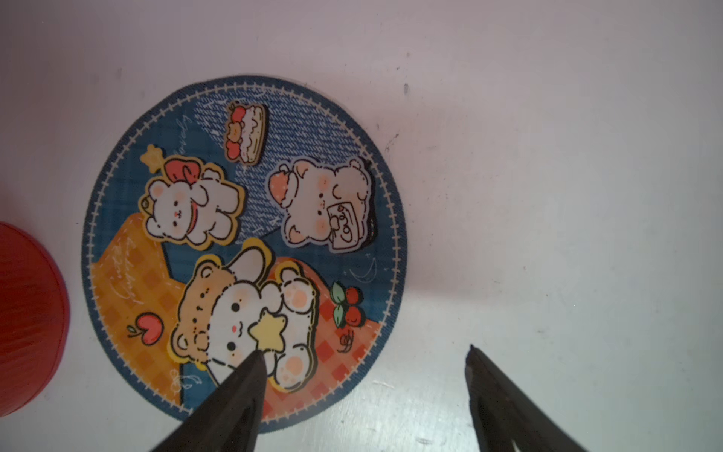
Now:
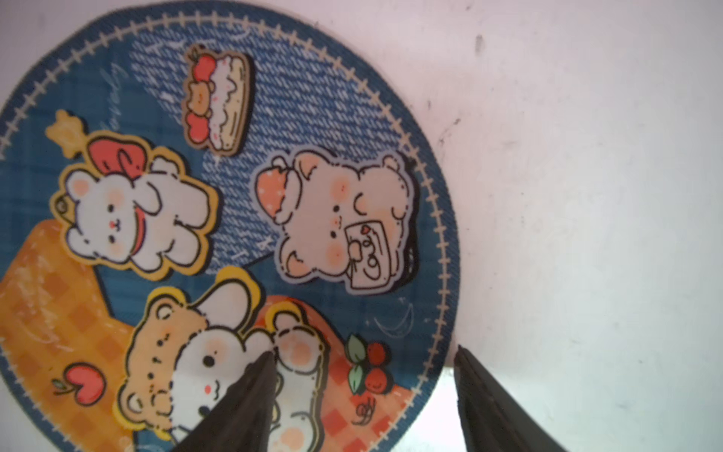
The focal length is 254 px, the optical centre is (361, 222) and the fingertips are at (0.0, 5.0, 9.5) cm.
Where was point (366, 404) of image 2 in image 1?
[347, 335]
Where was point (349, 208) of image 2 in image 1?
[329, 194]
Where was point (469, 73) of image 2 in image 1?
[402, 106]
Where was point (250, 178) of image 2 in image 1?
[265, 179]
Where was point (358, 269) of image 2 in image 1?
[337, 235]
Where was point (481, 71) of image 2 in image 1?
[409, 104]
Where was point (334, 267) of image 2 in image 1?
[321, 235]
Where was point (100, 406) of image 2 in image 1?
[158, 345]
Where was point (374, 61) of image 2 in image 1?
[341, 103]
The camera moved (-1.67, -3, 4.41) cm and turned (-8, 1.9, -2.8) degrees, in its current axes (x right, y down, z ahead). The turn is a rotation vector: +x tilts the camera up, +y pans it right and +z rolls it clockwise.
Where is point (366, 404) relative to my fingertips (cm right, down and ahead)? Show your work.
In image 1: (347, 335)
Lens distortion: small
With the camera's turn undone = (347, 335) rotated by (8, -1.9, 2.8) degrees = (335, 294)
Disparity in y = 294 - 404 = -110 px
Pixels from centre = 294 - 222 = 72 px
Depth = (focal length * move down - pixels from centre * move ahead) / disparity = (254 * (-3) - 72 * 4.41) / (-110) = (-762 - 317.52) / (-110) = -1079.52 / (-110) = 9.8 cm
Right of the camera ~ 0.2 cm
Down from the camera ~ 6.6 cm
From the fingertips = (right, down, depth) - fingertips = (0.2, 6.6, 9.8) - (0.0, 5.0, 9.5) = (0.2, 1.6, 0.3) cm
Would closing now pinch that exact spot? maybe
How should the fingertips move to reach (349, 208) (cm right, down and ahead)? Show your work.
In image 1: (329, 194)
Lens distortion: small
With the camera's turn undone = (329, 194) rotated by (8, -1.9, 2.8) degrees = (322, 155)
Disparity in y = 155 - 208 = -53 px
Pixels from centre = 155 - 222 = -67 px
Depth = (focal length * move down - pixels from centre * move ahead) / disparity = (254 * (-3) - (-67) * 4.41) / (-53) = (-762 - (-295.47)) / (-53) = -466.53 / (-53) = 8.8 cm
Right of the camera = (x - centre x) * depth / focal length = (349 - 361) * 8.8 / 254 = -0.4 cm
Down from the camera = (y - centre y) * depth / focal length = (208 - 222) * 8.8 / 254 = -0.5 cm
From the fingertips = (right, down, depth) - fingertips = (-0.4, -0.5, 8.8) - (0.0, 5.0, 9.5) = (-0.4, -5.5, -0.7) cm
Would closing now pinch that exact spot? no
